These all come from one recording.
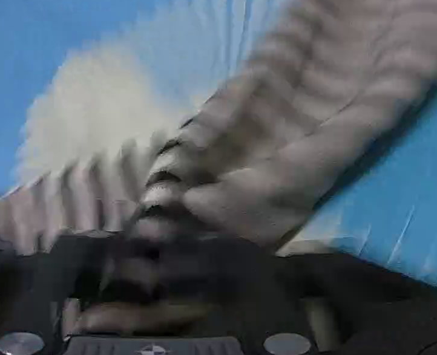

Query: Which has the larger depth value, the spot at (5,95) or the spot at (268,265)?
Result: The spot at (5,95).
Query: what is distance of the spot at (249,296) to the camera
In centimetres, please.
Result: 7.6 cm.
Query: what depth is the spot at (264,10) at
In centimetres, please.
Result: 27.0 cm.
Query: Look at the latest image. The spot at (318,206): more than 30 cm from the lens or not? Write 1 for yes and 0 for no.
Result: 0
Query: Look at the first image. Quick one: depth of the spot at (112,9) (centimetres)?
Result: 34.4 cm.
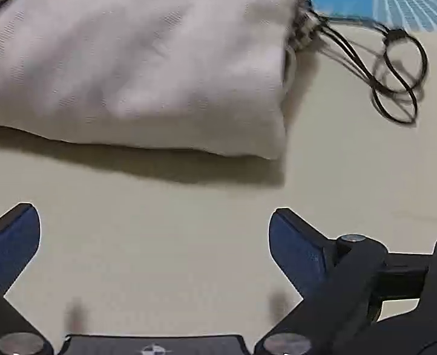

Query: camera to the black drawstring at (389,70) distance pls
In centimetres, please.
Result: 30.5 cm.
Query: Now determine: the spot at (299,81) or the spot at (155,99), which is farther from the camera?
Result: The spot at (299,81).
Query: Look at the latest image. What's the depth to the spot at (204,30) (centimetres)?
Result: 22.5 cm.
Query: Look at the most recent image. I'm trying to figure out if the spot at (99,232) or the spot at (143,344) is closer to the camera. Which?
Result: The spot at (143,344).
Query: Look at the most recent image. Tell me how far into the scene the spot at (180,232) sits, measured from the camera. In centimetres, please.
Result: 23.0 cm.
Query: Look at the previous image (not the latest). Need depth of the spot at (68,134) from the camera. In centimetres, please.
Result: 28.7 cm.
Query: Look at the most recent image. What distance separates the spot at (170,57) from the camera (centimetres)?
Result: 22.4 cm.
